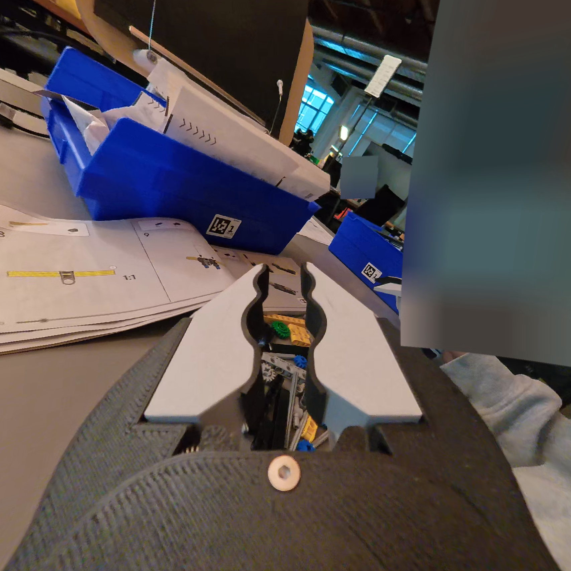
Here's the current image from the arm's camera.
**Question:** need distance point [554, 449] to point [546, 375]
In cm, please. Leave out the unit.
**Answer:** 213.0

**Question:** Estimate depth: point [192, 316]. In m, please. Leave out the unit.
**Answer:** 0.098

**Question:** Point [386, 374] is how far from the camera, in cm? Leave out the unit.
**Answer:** 7.3

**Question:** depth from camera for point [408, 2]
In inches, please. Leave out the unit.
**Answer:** 148.7

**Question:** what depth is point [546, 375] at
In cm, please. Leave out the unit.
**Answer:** 174.4

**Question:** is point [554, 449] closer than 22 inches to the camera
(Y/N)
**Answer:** Y

